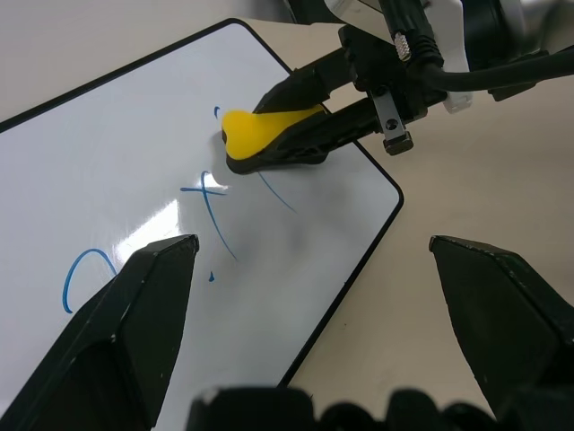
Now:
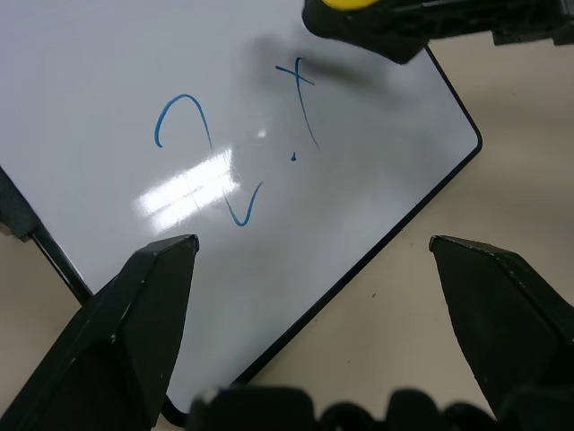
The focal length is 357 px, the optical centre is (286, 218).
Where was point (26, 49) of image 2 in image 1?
out of view
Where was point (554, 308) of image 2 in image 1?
on the gripper
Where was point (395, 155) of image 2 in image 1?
[318, 239]
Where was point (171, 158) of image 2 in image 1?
hidden
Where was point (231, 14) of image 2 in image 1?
[128, 150]
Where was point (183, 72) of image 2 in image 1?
[85, 226]
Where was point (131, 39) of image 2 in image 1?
[26, 210]
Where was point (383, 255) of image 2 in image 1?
[318, 346]
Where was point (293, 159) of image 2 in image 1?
[212, 279]
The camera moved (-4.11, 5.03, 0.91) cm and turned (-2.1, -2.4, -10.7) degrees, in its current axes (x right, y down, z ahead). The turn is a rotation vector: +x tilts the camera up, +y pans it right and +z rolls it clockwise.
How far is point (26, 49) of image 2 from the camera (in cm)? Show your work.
In image 1: out of view, so can't triangulate
Depth by eye: about 14.1 cm
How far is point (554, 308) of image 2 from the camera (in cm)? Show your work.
In image 1: it moves with the camera, so can't triangulate
Depth by eye: about 6.3 cm
